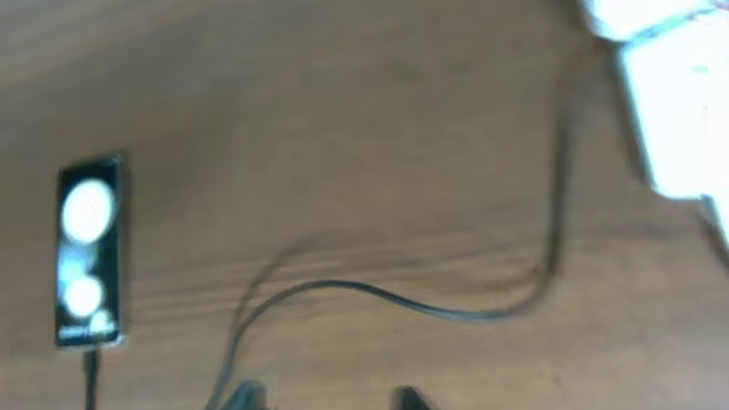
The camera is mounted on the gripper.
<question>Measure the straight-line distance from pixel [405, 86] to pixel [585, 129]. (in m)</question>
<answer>0.132 m</answer>
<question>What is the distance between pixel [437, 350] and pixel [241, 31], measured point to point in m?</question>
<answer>0.313 m</answer>
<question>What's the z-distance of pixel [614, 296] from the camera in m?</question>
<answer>0.370 m</answer>
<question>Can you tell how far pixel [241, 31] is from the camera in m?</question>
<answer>0.499 m</answer>
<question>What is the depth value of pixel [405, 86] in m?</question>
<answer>0.441 m</answer>
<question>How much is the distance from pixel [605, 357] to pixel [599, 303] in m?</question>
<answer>0.033 m</answer>
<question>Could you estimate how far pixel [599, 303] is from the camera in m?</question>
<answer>0.372 m</answer>
